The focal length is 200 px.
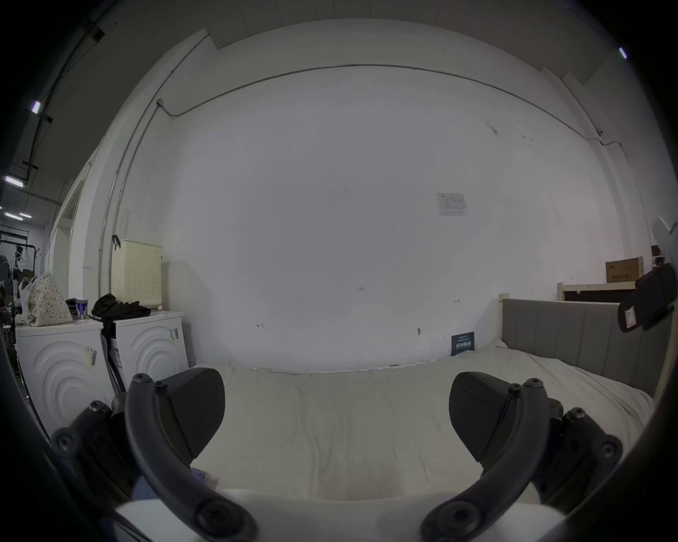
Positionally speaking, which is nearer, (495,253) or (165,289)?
(495,253)

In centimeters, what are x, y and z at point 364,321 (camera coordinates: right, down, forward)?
(14.7, 28.7, 114.1)

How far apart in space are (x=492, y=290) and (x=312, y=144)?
159.6 centimetres

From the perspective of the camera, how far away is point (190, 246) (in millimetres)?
1262

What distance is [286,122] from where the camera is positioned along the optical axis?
126.3 centimetres

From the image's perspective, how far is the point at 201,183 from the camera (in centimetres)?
128.7

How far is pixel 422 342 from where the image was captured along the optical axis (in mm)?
1108

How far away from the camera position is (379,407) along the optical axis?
63.6 cm

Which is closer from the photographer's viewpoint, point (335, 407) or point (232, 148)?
point (335, 407)

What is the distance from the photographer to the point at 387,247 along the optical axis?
116.5 centimetres

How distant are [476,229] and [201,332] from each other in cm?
207.6

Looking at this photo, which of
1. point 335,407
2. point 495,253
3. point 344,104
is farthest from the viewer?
point 344,104

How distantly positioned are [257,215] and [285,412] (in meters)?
1.140

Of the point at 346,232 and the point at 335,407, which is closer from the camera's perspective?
the point at 335,407

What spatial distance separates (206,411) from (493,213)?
165.9 centimetres

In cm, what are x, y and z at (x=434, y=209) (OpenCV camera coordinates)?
(61.6, -40.7, 116.5)

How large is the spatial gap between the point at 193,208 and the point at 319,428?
65.76 inches

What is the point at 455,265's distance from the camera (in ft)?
3.719

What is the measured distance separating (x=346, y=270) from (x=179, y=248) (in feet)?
4.385

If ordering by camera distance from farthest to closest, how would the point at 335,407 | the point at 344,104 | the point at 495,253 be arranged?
the point at 344,104 → the point at 495,253 → the point at 335,407

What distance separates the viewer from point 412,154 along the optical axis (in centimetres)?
119.7

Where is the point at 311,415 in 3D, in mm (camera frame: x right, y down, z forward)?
(-99, 520, 605)

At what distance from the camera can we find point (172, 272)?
1.263 metres
